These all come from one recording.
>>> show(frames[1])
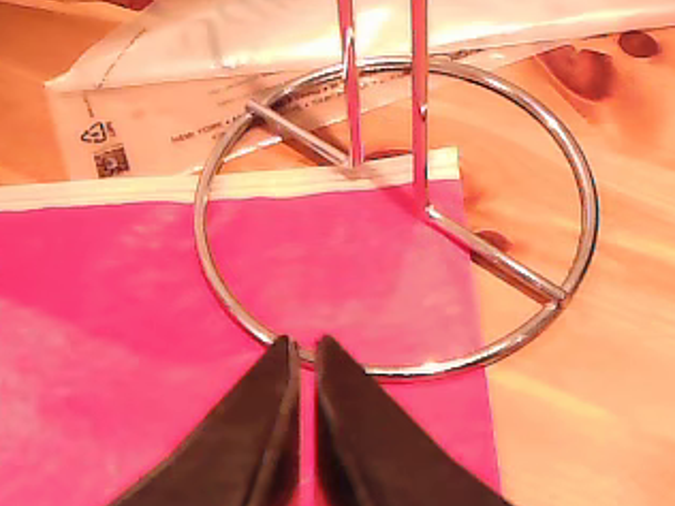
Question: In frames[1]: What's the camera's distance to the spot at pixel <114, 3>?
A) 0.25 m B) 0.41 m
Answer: B

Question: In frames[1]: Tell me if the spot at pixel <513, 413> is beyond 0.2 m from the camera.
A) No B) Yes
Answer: B

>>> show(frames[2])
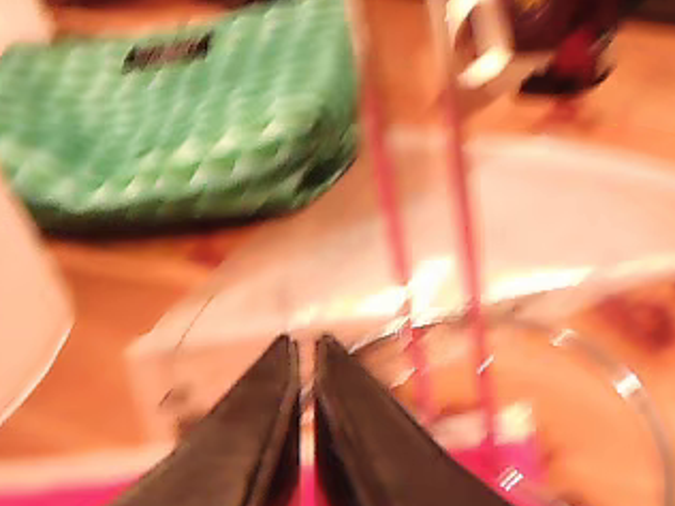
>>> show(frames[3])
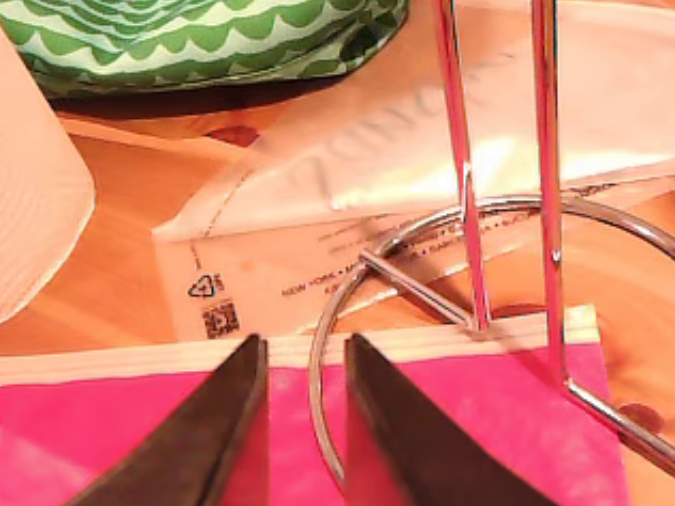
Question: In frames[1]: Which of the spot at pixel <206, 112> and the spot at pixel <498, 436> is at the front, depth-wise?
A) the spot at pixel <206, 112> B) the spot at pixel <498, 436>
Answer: B

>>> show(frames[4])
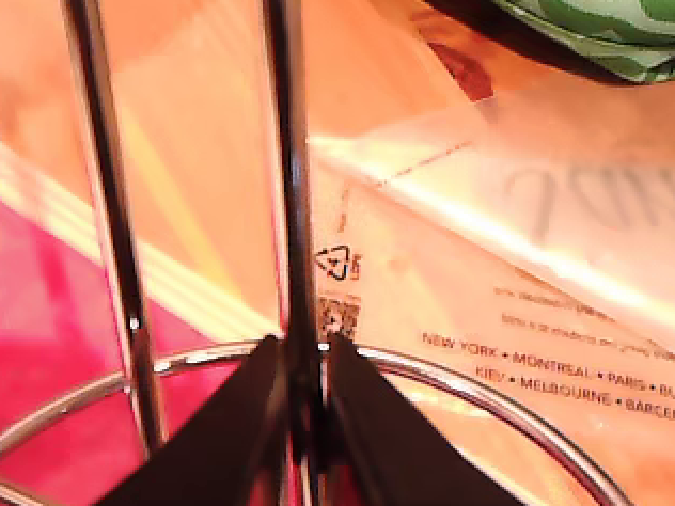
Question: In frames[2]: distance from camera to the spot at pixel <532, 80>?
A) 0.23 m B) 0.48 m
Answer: B

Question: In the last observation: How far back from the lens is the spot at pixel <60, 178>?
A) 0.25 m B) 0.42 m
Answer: A

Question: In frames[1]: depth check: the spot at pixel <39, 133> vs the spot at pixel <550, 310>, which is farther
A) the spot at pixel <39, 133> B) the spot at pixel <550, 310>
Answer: A

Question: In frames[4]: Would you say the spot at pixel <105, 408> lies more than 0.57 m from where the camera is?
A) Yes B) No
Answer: B

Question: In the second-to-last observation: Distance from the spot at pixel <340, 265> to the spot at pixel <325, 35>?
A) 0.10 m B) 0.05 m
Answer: A

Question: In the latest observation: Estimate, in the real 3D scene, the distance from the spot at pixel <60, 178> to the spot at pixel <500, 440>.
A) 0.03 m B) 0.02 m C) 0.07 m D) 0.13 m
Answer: D

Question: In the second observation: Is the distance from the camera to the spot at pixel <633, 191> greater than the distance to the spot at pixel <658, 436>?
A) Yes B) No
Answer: A

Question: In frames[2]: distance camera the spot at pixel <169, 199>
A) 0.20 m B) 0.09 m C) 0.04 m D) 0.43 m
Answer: D

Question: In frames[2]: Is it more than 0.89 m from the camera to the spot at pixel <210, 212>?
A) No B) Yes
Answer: A

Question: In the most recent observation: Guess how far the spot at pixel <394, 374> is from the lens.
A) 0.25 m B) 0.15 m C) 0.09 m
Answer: A

